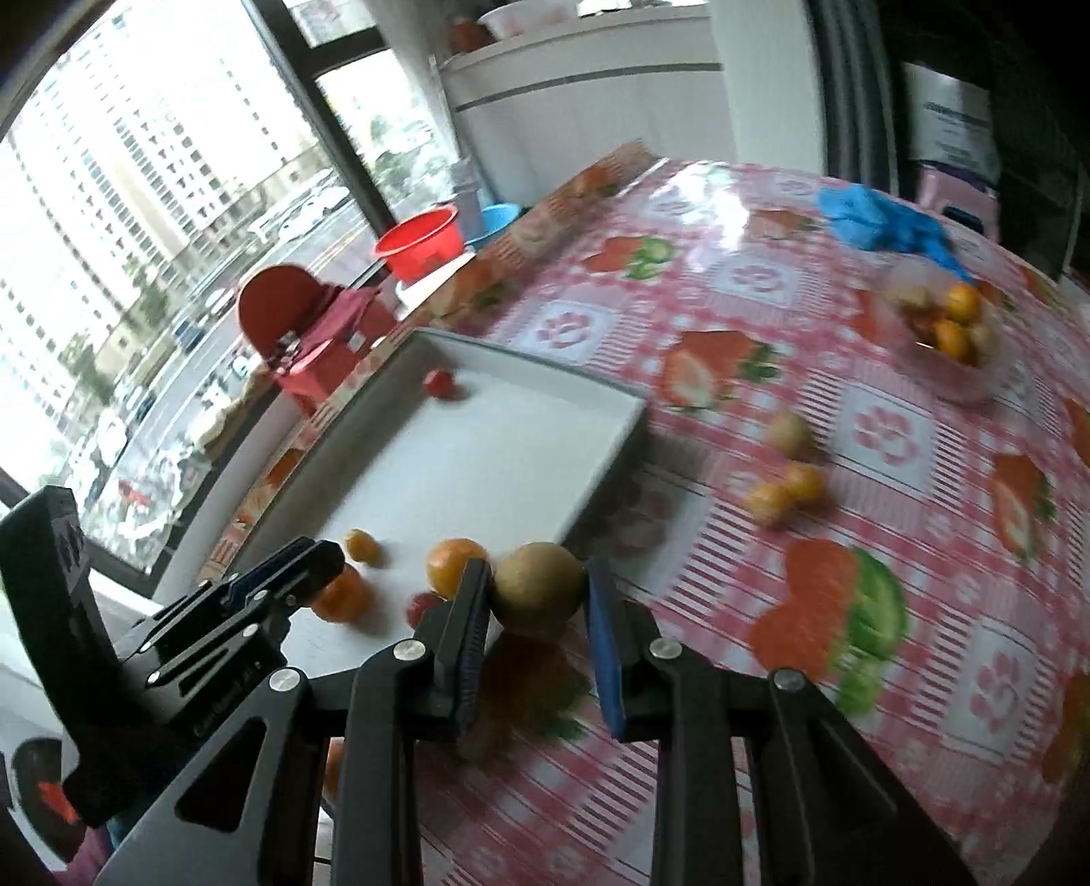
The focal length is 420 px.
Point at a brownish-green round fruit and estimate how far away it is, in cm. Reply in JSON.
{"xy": [539, 579], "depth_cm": 10.5}
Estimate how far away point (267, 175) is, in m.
1.603
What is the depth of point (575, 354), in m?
0.307
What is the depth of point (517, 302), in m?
0.369
